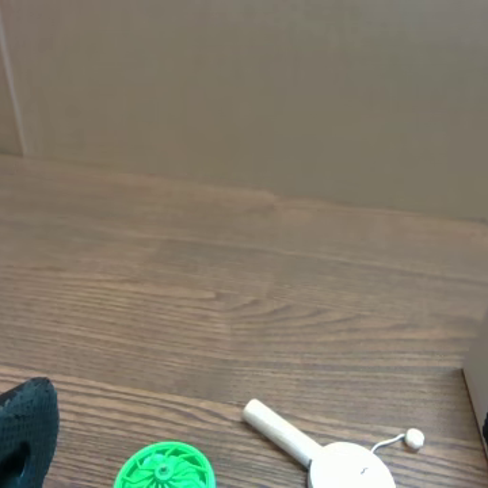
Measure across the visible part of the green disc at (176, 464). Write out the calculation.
Physical size ~ 4.4 cm
Edge pixels: (125, 464), (209, 464)
Size in pixels = 209 - 125 = 84 px
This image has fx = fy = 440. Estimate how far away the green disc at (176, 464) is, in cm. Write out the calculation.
Depth = focal length * physical size / size in pixels = 440 * 4.4 / 84 = 23.0 cm
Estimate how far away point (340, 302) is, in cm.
41.5
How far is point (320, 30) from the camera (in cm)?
51.4
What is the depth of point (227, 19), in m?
0.518
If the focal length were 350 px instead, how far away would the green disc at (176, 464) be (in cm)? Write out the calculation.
Depth = focal length * physical size / size in pixels = 350 * 4.4 / 84 = 18.3 cm
